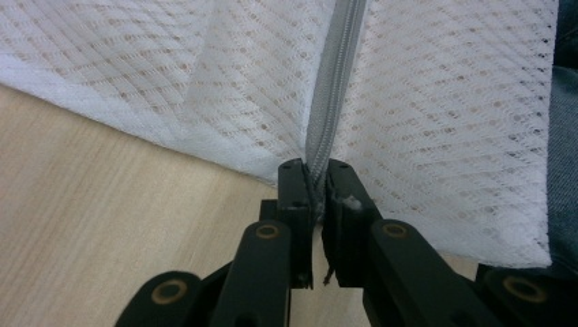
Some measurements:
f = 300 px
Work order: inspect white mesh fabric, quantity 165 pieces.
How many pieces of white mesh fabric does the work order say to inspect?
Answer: 165 pieces
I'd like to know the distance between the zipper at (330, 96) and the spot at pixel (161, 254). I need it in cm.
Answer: 8.8
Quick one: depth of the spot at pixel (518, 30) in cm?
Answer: 13.9
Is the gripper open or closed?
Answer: Nearly fully closed
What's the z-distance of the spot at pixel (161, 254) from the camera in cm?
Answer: 11.2
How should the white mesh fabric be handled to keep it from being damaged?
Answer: Gently, without snagging the mesh
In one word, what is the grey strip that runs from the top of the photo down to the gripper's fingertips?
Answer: Zipper
